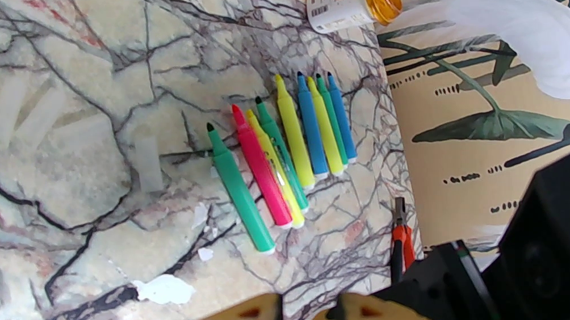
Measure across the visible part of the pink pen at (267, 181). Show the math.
Real span ≈ 12.2 cm
Endpoints: (232, 105), (288, 227)
Apparent span = √((288 - 232)² + (227 - 105)²) = 134 px
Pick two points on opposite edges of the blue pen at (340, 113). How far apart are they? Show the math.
Real span ≈ 12.1 cm
Endpoints: (329, 72), (354, 161)
Apparent span = √((354 - 329)² + (161 - 72)²) = 92 px
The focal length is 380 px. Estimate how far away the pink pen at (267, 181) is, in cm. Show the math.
Depth = focal length × real span / apparent span = 380 × 12.2 / 134 = 34.6 cm
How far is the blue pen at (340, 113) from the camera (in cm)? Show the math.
Depth = focal length × real span / apparent span = 380 × 12.1 / 92 = 50.0 cm
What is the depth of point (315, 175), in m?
0.418
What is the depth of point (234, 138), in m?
0.323
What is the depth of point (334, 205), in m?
0.451
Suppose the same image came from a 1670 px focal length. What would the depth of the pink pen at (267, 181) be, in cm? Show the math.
Depth = focal length × real span / apparent span = 1670 × 12.2 / 134 = 152.0 cm
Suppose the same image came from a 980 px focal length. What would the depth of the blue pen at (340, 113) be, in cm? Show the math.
Depth = focal length × real span / apparent span = 980 × 12.1 / 92 = 128.9 cm
